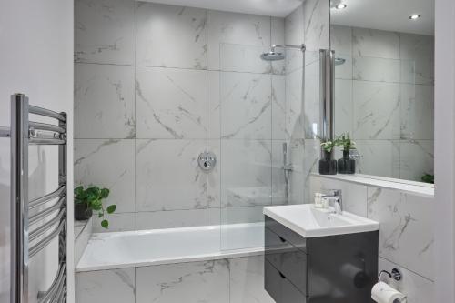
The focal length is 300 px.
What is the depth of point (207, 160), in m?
3.125
